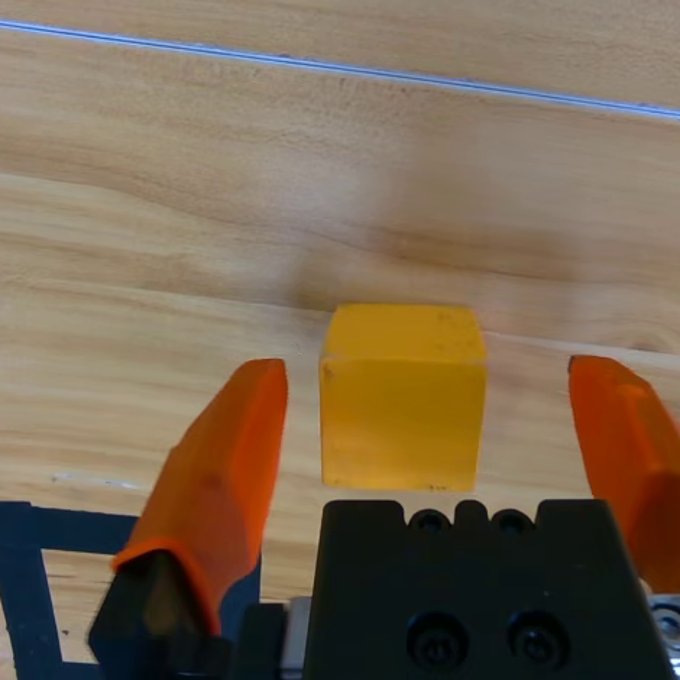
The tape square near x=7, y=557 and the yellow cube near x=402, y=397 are 7.2 in apart.
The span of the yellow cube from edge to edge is 1.5 in.
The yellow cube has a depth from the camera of 5.2 in.
